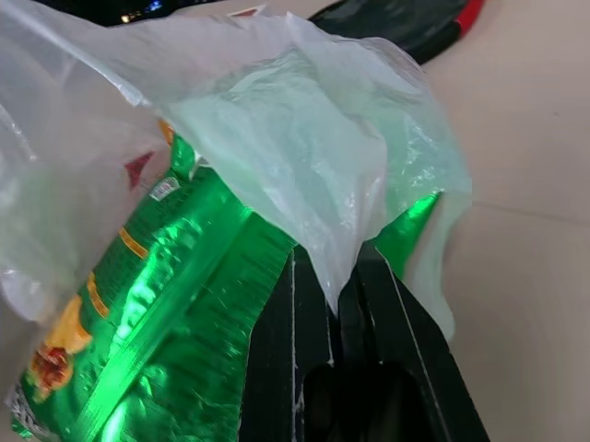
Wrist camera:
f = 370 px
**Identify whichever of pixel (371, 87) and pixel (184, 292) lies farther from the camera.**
In terms of distance to the camera, between pixel (371, 87) and pixel (184, 292) the larger belongs to pixel (371, 87).

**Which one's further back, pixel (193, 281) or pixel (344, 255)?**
Depth comparison of pixel (193, 281) and pixel (344, 255): the farther is pixel (193, 281).

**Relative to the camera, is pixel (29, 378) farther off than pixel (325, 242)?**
yes

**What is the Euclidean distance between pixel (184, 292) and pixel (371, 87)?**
The actual distance between pixel (184, 292) and pixel (371, 87) is close to 3.6 in.

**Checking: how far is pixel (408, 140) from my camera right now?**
The camera's distance to pixel (408, 140) comes out to 4.5 in.

